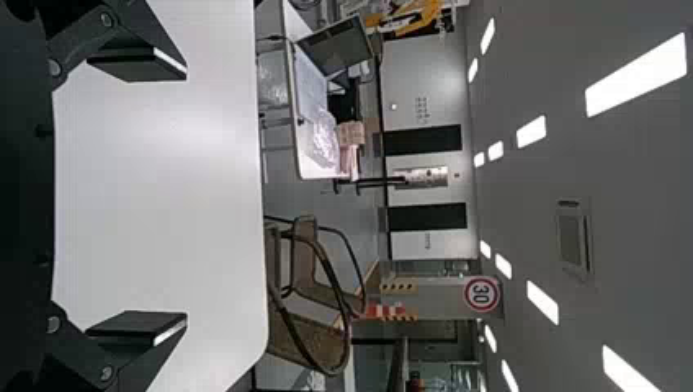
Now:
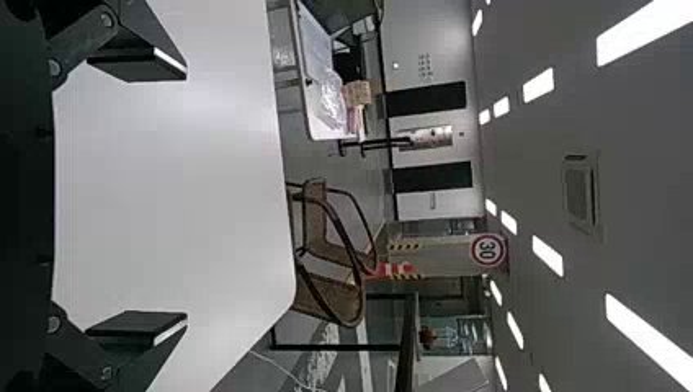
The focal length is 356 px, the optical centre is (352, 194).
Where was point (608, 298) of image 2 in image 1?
[605, 350]
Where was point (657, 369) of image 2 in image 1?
out of view
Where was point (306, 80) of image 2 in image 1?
[298, 119]
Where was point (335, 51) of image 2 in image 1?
[330, 92]
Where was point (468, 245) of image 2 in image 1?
[461, 288]
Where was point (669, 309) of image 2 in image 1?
[669, 366]
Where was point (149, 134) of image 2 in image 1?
[106, 175]
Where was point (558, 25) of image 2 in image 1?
[549, 76]
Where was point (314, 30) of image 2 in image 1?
[309, 71]
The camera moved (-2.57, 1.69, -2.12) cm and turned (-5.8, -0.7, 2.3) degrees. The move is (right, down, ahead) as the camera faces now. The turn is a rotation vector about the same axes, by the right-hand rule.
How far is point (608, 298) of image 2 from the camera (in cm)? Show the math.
Same point in image 1: (605, 350)
Lens distortion: small
With the camera's turn undone = (605, 350) rotated by (5.8, 0.7, -2.3) degrees = (607, 300)
Parallax in y = 300 - 298 = 2 px, too small to triangulate
Depth by eye ≈ 334.0 cm
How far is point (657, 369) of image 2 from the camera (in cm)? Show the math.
Same point in image 1: out of view, so can't triangulate
Depth by eye ≈ 274.9 cm
